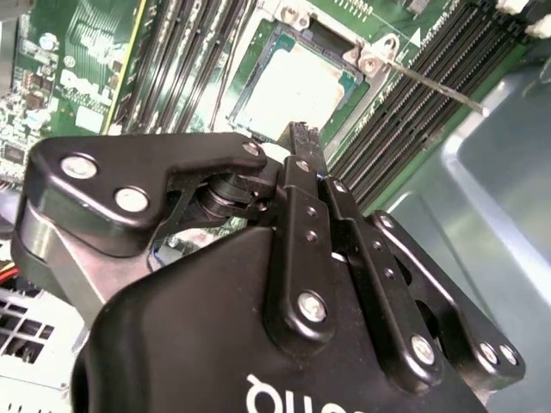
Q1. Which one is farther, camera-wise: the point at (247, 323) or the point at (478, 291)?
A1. point at (478, 291)

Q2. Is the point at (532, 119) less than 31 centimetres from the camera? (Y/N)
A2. Y

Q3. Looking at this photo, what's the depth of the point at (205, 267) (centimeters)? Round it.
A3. 7

